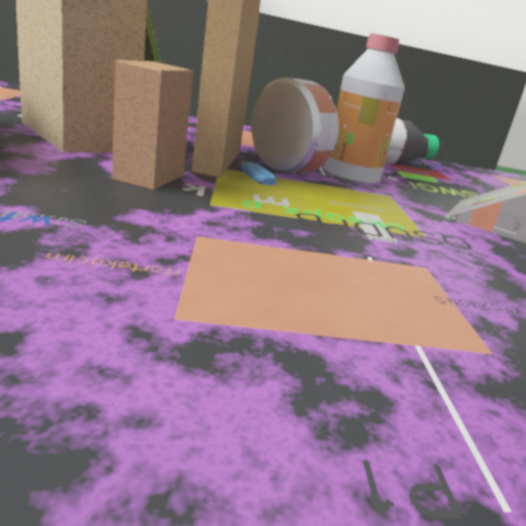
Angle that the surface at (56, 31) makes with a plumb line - 0 deg
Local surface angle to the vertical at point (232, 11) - 0 deg
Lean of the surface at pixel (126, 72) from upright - 0 deg
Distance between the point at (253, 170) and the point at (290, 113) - 6 centimetres
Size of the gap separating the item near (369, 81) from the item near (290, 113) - 4 centimetres
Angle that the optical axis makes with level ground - 24 deg
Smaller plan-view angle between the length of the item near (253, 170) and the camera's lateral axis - 65 deg
